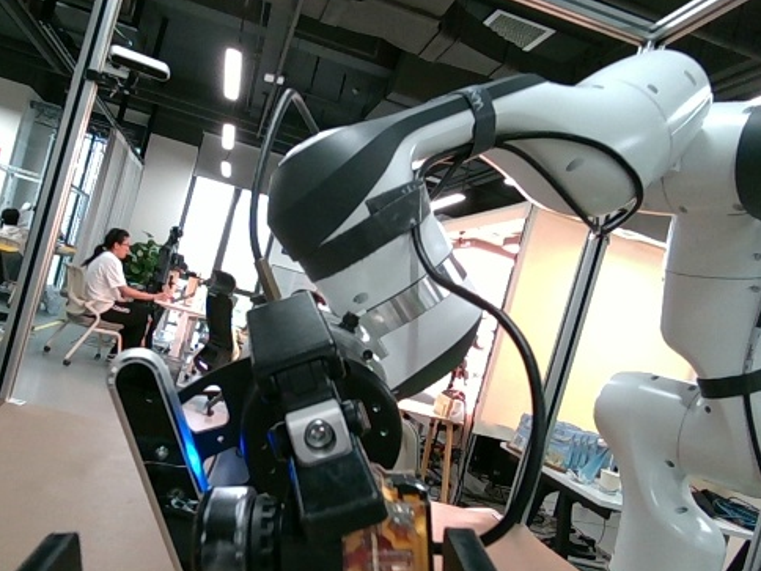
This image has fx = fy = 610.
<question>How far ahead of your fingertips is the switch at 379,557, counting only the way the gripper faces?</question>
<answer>~2 in</answer>
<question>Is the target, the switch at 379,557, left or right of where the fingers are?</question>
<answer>right</answer>
